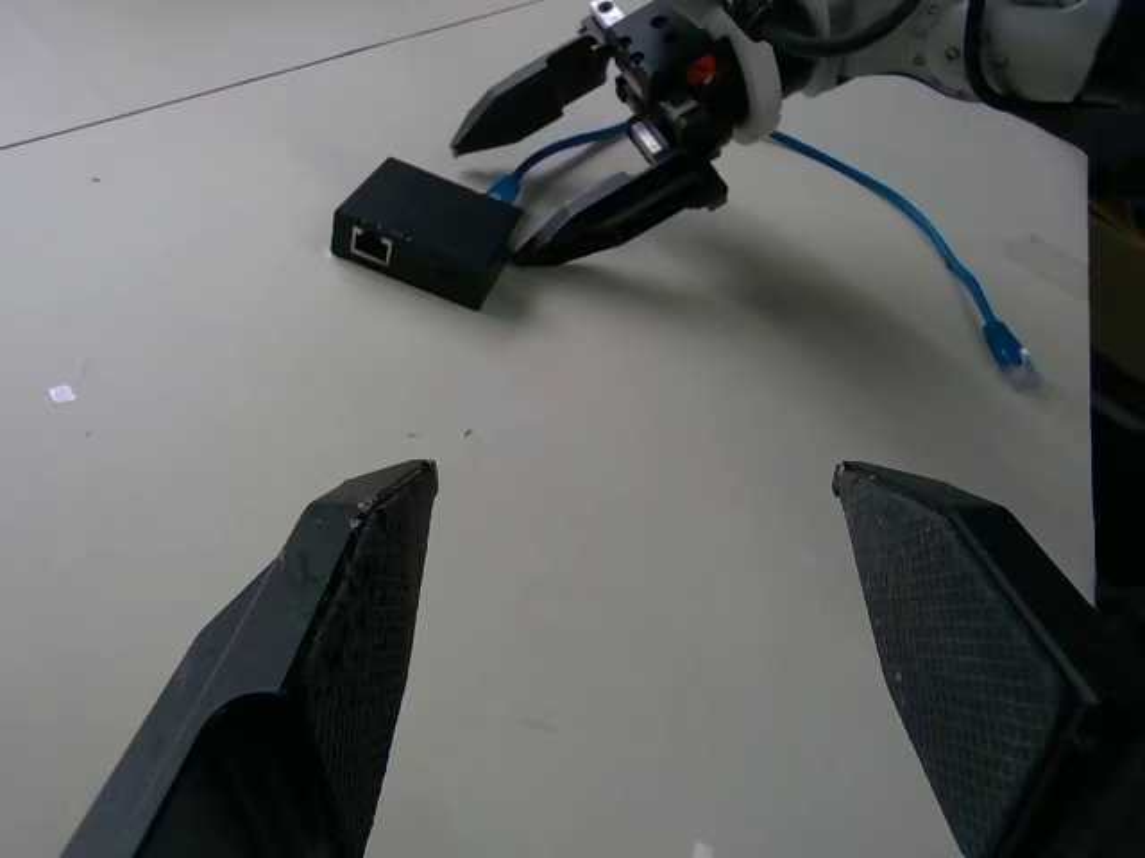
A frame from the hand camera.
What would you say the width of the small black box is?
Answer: 57 mm
